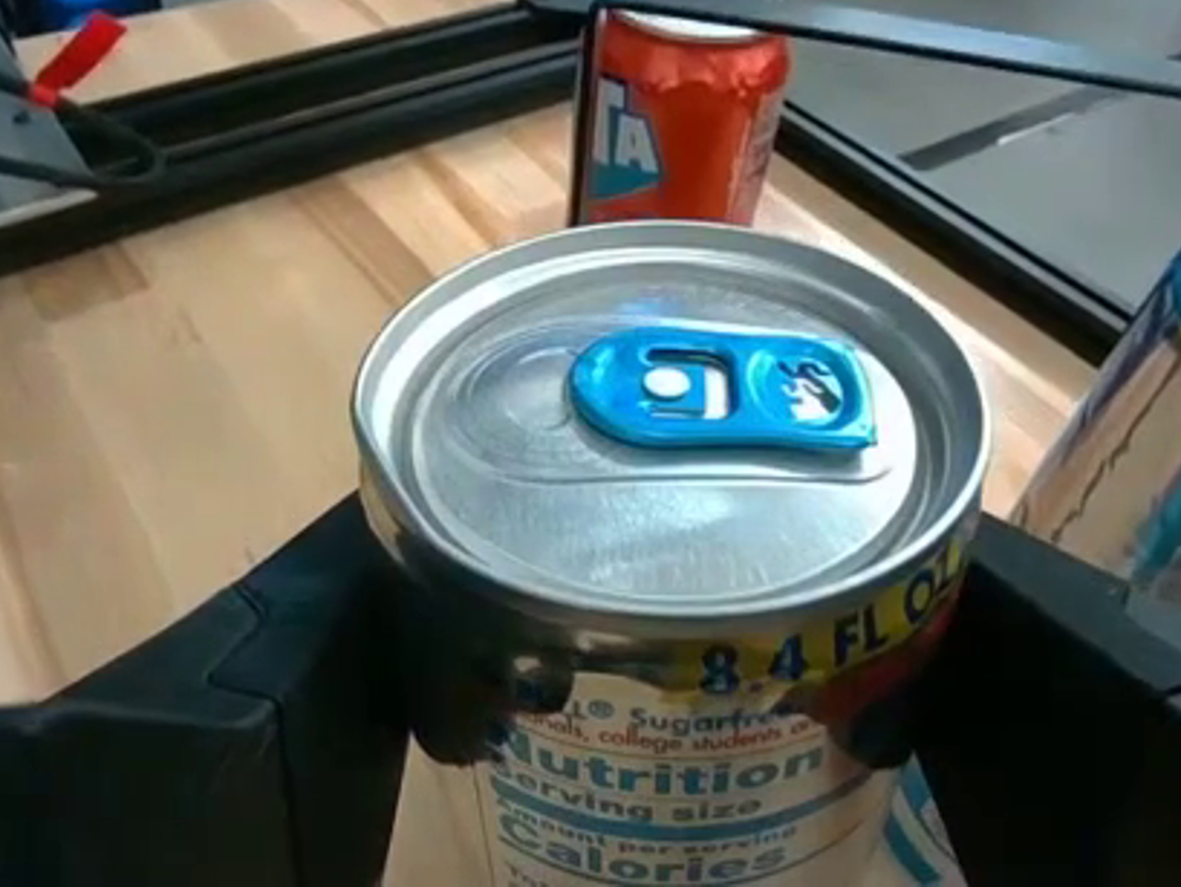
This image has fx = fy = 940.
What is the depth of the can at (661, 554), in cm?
7.6
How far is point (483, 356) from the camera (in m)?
0.087
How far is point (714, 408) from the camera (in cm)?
8.2
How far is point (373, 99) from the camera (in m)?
0.429
